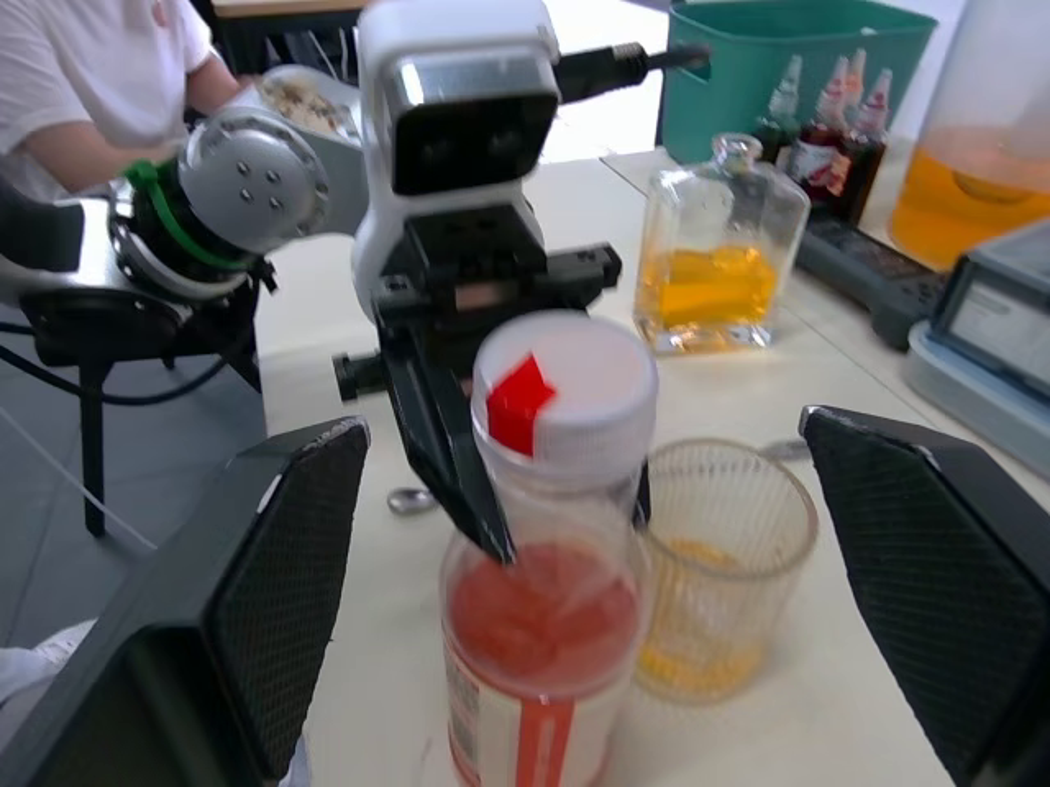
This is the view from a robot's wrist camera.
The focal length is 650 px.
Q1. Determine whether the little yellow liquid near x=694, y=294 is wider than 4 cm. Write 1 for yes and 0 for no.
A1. 1

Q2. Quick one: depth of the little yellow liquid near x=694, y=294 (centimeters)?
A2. 43.3 cm.

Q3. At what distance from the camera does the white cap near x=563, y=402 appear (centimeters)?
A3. 11.2 cm.

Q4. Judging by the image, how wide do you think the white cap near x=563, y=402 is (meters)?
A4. 0.034 m.

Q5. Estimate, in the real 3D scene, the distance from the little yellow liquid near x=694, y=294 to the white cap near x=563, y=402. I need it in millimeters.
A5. 345 mm.

